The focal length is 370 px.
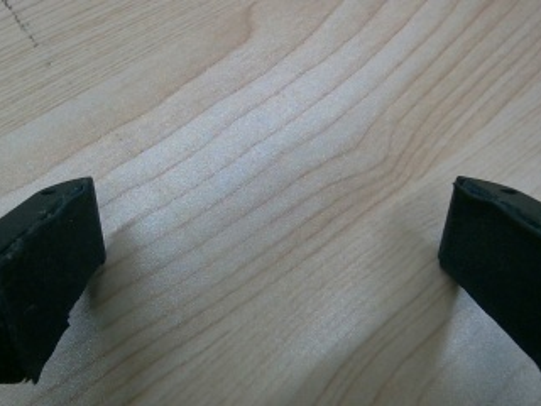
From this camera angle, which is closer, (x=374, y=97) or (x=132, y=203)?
(x=132, y=203)

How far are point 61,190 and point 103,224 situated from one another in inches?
0.92

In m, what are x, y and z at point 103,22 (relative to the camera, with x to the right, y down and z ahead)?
(-0.057, -0.062, 0.122)

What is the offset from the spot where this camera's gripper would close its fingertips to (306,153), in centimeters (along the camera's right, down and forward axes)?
(1.3, -1.0, 0.2)

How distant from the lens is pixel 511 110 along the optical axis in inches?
4.78

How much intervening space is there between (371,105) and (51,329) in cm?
10.4

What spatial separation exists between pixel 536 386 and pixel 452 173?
5.7 cm

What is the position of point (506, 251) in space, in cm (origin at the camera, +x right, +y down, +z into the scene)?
(4.6, 0.9, 7.4)

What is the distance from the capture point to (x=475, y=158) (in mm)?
114

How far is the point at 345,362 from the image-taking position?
0.290 feet

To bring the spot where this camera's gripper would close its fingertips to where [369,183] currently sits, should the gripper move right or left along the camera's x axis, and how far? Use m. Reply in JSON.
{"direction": "right", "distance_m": 0.030}

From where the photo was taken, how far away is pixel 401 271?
0.322ft

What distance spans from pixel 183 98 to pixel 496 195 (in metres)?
0.09

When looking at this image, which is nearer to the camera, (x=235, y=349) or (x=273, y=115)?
(x=235, y=349)

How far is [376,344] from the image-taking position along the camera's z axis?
0.09 m

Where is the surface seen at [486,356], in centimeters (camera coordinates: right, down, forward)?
(5.2, 3.7, 9.2)

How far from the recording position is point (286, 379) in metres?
0.09

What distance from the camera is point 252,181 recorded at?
0.343 ft

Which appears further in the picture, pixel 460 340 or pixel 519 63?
pixel 519 63

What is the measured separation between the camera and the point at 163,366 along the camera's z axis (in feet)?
0.28

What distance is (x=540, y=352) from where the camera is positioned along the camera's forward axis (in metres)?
0.07

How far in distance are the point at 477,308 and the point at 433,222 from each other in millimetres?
24

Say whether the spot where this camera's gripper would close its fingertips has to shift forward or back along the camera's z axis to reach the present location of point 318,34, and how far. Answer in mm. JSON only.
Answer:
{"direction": "forward", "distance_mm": 20}

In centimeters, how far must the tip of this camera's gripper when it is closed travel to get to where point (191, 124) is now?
2.9

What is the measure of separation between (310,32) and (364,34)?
0.062 ft
